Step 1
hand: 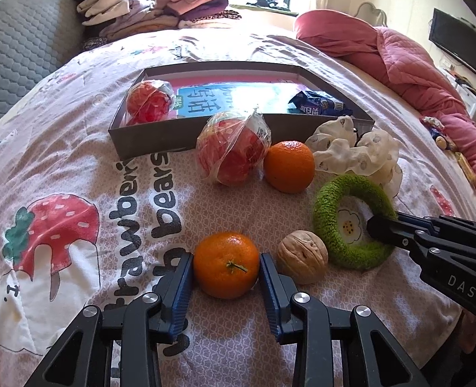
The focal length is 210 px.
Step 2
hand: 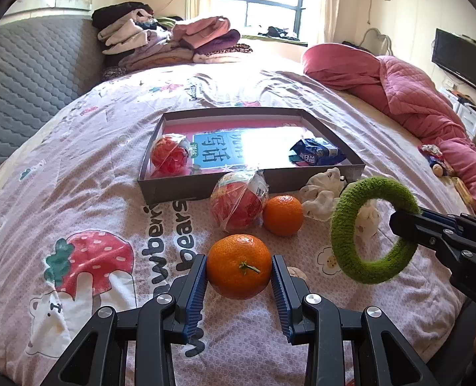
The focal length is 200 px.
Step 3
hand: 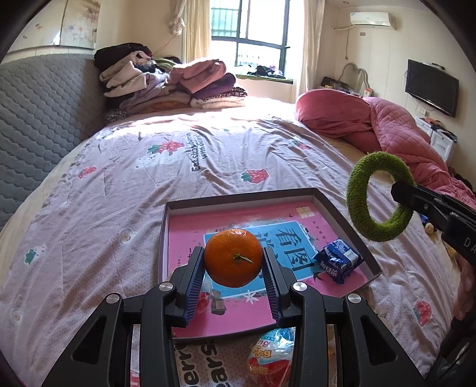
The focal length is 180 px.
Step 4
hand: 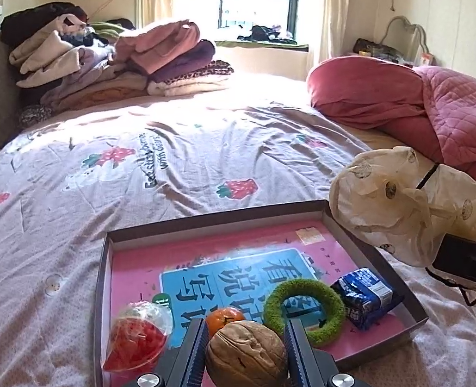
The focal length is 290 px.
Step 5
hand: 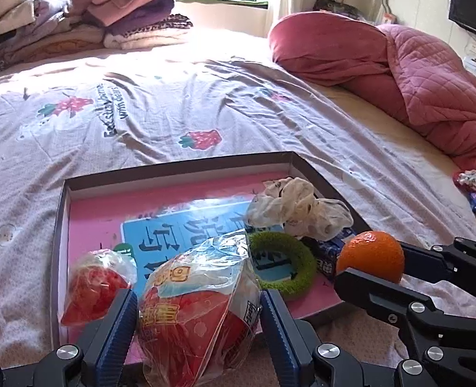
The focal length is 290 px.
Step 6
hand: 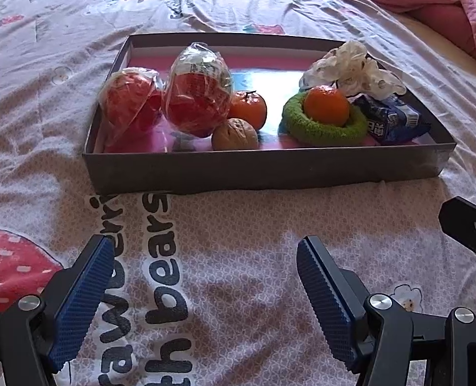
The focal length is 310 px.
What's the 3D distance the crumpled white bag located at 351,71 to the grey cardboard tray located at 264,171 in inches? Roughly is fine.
About 5 in, straight-line.
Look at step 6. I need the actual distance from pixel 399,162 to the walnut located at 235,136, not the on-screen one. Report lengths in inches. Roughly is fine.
I get 5 in.
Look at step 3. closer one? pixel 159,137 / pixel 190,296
Pixel 190,296 is nearer.
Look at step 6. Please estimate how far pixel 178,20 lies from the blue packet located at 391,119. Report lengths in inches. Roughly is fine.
Around 14 in.
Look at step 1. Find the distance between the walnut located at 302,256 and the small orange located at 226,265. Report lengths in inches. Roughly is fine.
Around 2 in, point to point.
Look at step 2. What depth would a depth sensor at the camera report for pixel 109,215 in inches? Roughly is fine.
8 in or so.
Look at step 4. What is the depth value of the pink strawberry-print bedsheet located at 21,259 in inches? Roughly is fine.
I'd estimate 12 in.
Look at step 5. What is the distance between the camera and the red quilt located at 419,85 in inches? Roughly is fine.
Around 24 in.
